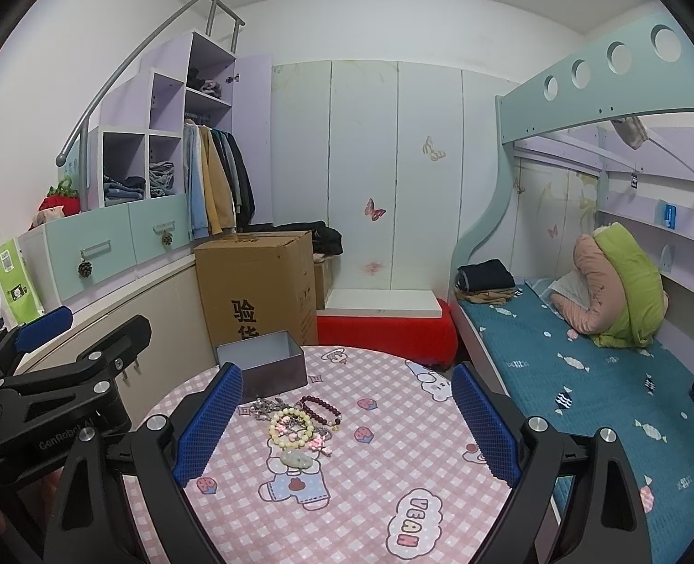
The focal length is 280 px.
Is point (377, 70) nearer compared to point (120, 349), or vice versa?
point (120, 349)

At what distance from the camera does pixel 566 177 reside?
1.37 m

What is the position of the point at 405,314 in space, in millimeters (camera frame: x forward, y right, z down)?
(1488, 315, 173)

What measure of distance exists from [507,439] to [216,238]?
1.42m

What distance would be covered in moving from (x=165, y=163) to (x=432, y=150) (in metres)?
1.42

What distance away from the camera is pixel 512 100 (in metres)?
1.10

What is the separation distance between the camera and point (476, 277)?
1.45 m

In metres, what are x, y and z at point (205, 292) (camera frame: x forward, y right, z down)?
(1.110, -0.609, 0.045)

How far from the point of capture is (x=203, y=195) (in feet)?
3.71

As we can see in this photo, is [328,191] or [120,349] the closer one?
[120,349]

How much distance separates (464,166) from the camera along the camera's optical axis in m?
1.48

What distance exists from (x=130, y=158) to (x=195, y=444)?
126.7 centimetres

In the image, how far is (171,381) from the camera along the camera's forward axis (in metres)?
0.91

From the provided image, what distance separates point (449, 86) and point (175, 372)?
2.06 meters

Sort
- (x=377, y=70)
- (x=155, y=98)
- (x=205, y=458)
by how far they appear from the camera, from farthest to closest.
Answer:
(x=377, y=70), (x=155, y=98), (x=205, y=458)

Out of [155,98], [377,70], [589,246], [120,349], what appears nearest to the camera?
[120,349]

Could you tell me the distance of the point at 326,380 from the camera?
0.48 meters

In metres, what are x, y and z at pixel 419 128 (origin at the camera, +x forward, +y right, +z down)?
(1.441, 0.421, -0.901)

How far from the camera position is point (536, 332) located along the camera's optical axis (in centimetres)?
111.3

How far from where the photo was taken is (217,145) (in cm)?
124.3

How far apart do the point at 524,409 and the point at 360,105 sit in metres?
1.69

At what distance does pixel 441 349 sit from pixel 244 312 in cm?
105.0

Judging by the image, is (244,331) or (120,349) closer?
(120,349)
